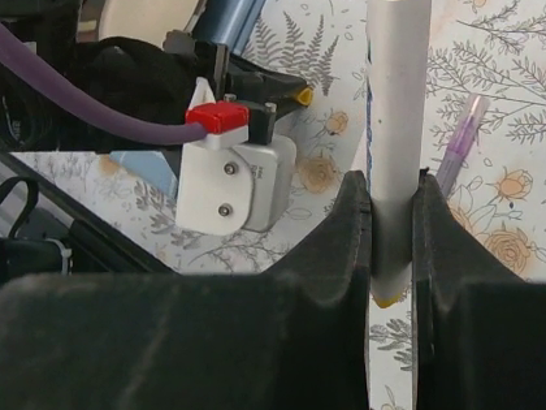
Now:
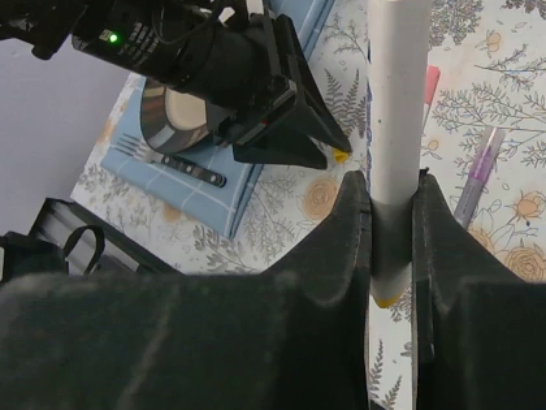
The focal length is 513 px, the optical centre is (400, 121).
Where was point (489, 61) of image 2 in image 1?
[474, 17]
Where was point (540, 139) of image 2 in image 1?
[528, 112]
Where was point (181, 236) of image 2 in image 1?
[120, 192]
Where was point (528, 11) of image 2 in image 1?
out of view
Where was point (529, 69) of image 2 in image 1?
[520, 30]
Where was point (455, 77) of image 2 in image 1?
[434, 33]
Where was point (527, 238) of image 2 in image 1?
[509, 221]
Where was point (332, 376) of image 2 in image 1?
on the gripper
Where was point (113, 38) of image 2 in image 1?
moved
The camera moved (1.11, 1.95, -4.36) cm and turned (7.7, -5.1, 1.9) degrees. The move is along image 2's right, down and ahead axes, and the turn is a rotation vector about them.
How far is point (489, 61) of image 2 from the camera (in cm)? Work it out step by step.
In image 1: (474, 17)
Lens distortion: small
Without the rotation = (474, 17) rotated by (-7.7, 5.1, -1.9) degrees = (517, 83)
Parallax in x = 517 − 489 = 28 px
Pixels from centre = 517 − 400 = 117 px
Depth = (focal length × move right − pixels from centre × move ahead) ÷ parallax = (513 × 1.11 − 117 × (-4.36)) ÷ 28 = (569.43 − (-510.12)) ÷ 28 = 1079.55 ÷ 28 = 38.6 cm
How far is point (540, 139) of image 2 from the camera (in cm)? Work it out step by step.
In image 1: (528, 112)
Lens distortion: small
Without the rotation = (528, 112) rotated by (-7.7, 5.1, -1.9) degrees = (580, 177)
Parallax in x = 580 − 540 = 40 px
Pixels from centre = 580 − 400 = 180 px
Depth = (focal length × move right − pixels from centre × move ahead) ÷ parallax = (513 × 1.11 − 180 × (-4.36)) ÷ 40 = (569.43 − (-784.8)) ÷ 40 = 1354.23 ÷ 40 = 33.9 cm
